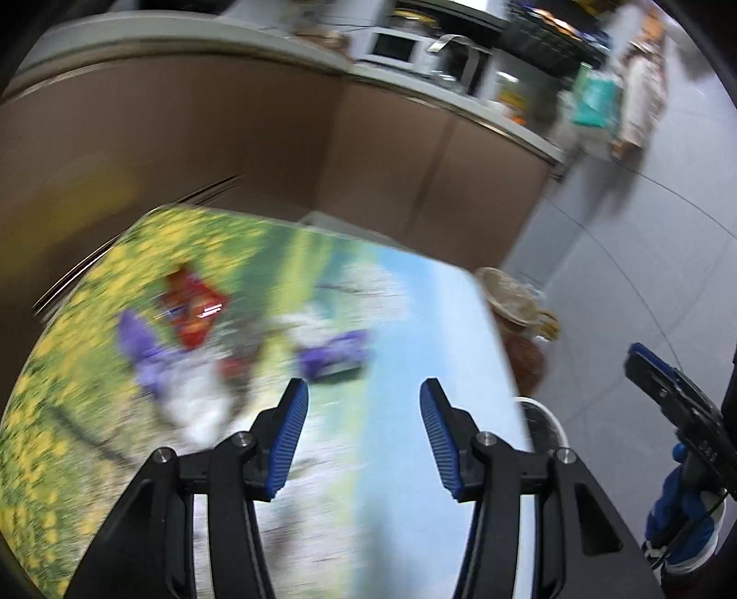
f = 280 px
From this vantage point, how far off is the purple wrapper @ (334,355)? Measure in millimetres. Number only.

249

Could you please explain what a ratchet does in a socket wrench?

It lets the handle swing back freely in one direction while turning the fastener in the other, so the socket need not be lifted off.

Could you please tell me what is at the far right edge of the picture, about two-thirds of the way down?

It is a blue-gloved hand holding a black gripper-like device.

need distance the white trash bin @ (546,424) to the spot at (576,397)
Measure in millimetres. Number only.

136

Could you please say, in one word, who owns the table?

Unknown

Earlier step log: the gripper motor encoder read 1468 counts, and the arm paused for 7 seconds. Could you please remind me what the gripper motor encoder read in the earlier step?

The gripper motor encoder read 1468 counts.

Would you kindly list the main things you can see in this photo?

I can see a table with a colorful printed top, some crumpled wrappers, brown cabinets, a counter with a faucet, a pale wall, a bin and black gripper jaws with blue pads.

